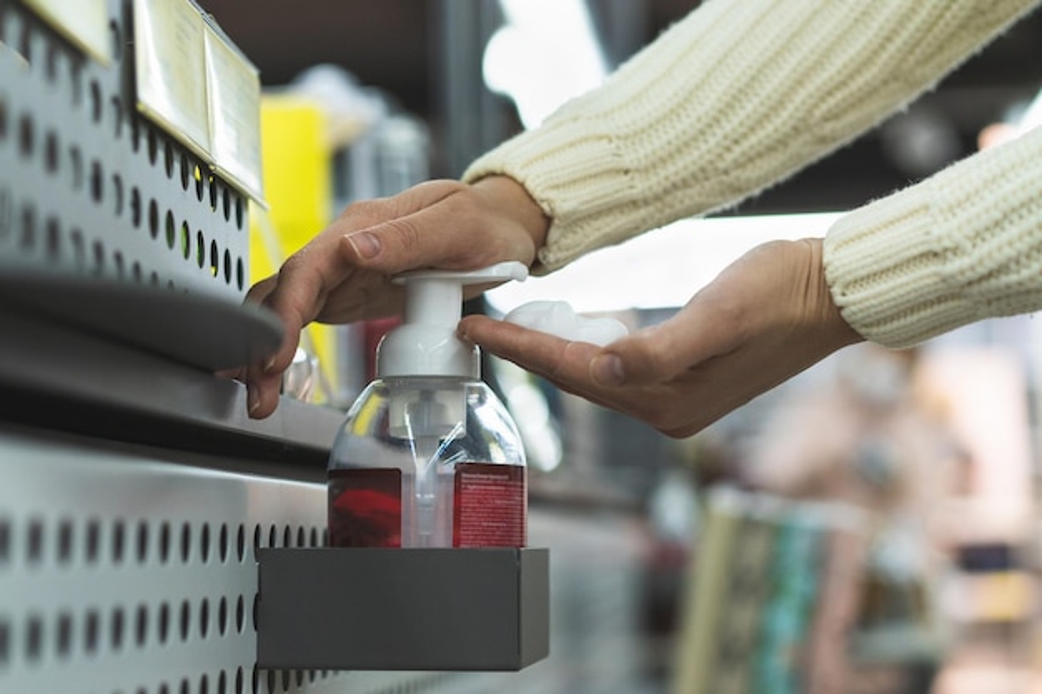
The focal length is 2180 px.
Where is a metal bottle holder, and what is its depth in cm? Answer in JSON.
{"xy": [403, 608], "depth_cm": 73.3}
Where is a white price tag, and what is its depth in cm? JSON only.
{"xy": [233, 114], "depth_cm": 80.5}
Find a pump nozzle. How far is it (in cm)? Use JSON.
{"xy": [436, 323], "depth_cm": 77.8}
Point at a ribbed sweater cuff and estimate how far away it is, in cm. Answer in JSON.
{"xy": [893, 272], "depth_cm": 85.8}
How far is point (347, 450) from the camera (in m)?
0.763
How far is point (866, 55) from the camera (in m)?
0.994
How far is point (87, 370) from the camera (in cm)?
61.5
